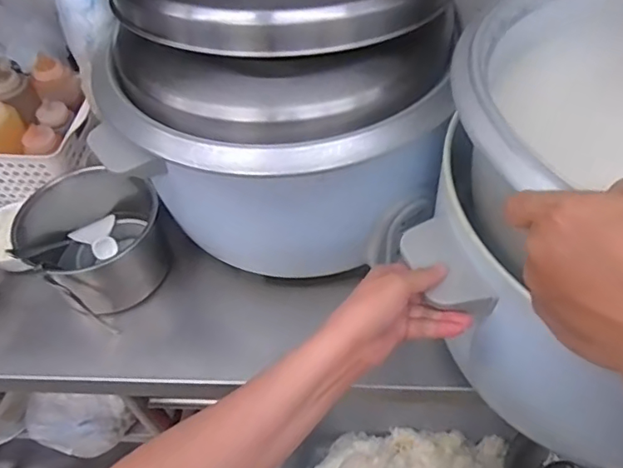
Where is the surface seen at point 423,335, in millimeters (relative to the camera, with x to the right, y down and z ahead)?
(93, 84, 455)

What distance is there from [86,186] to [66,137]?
0.073 metres

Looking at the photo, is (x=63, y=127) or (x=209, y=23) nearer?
(x=209, y=23)

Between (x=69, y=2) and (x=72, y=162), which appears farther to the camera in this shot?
(x=72, y=162)

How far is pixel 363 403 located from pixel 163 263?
1.141 ft

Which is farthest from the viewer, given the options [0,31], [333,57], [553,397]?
[0,31]

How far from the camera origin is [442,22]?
1.934 ft

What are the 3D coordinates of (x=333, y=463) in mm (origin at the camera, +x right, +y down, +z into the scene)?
(30, 304, 733)

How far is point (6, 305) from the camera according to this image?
779 millimetres

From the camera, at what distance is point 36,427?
943 mm

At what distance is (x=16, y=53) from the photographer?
953 millimetres

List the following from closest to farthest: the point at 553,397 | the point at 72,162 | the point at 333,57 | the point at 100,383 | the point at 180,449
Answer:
1. the point at 180,449
2. the point at 553,397
3. the point at 333,57
4. the point at 100,383
5. the point at 72,162

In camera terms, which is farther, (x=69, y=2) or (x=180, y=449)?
(x=69, y=2)

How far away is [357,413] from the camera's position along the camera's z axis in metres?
0.800

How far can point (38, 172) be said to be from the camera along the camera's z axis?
0.762 meters

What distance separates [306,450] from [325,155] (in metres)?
0.451

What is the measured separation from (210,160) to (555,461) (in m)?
0.610

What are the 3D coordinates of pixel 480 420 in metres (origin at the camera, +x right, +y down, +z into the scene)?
(0.242, 0.266, 0.784)

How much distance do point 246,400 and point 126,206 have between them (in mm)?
497

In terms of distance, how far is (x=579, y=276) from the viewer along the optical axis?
11.33 inches

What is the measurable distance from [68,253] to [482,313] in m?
0.580

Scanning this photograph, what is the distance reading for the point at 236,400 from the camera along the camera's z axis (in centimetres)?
40.4

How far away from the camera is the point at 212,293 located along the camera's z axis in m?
0.837
